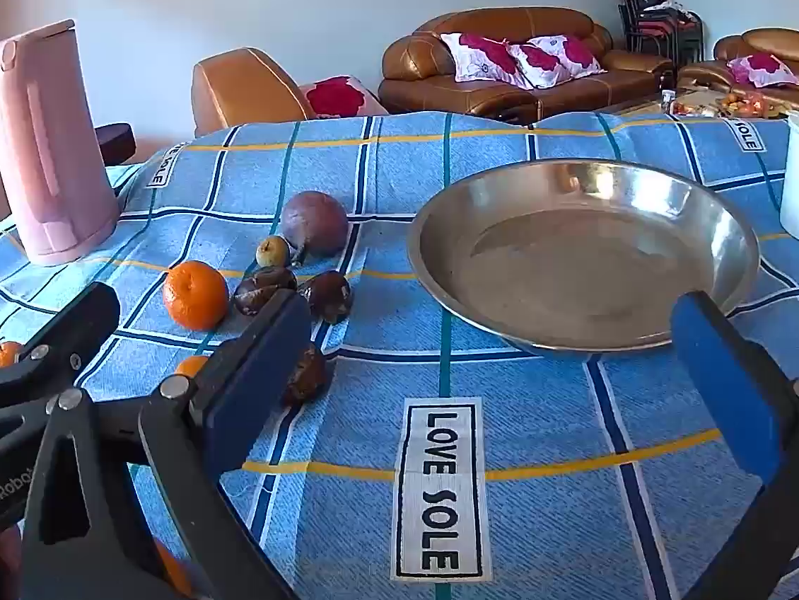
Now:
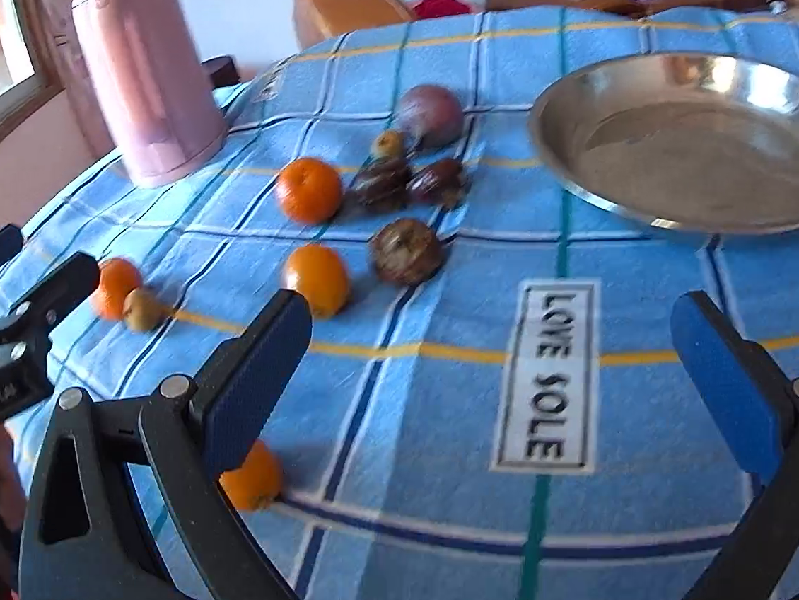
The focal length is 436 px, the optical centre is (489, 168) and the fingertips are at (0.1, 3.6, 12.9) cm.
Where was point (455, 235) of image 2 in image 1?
[339, 350]
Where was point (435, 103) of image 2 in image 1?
[318, 211]
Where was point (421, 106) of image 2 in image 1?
[305, 215]
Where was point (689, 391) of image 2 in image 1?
[581, 498]
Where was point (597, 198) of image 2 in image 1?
[476, 316]
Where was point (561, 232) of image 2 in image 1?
[442, 349]
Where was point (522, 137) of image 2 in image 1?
[404, 250]
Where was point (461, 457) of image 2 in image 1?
[360, 569]
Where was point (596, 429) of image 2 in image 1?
[489, 540]
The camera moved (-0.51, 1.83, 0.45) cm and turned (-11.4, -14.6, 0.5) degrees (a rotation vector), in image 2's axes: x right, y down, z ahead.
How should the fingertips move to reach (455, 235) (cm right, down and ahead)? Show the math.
Match in image 1: (339, 350)
Lens distortion: too large to triangulate
Estimated depth: about 24.3 cm
Right of the camera = (x - centre x) * depth / focal length = (455 - 489) * 24.3 / 436 = -1.9 cm
Down from the camera = (y - centre y) * depth / focal length = (235 - 168) * 24.3 / 436 = 3.7 cm
From the fingertips = (right, down, depth) - fingertips = (-1.9, 3.7, 24.3) - (0.1, 3.6, 12.9) = (-2.0, 0.1, 11.4) cm
Between the fingers? no
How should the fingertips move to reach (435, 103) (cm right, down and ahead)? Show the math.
Match in image 1: (318, 211)
Lens distortion: too large to triangulate
Estimated depth: about 31.8 cm
Right of the camera = (x - centre x) * depth / focal length = (435 - 489) * 31.8 / 436 = -3.9 cm
Down from the camera = (y - centre y) * depth / focal length = (103 - 168) * 31.8 / 436 = -4.7 cm
From the fingertips = (right, down, depth) - fingertips = (-3.9, -4.7, 31.8) - (0.1, 3.6, 12.9) = (-4.0, -8.3, 18.9) cm
Between the fingers? no
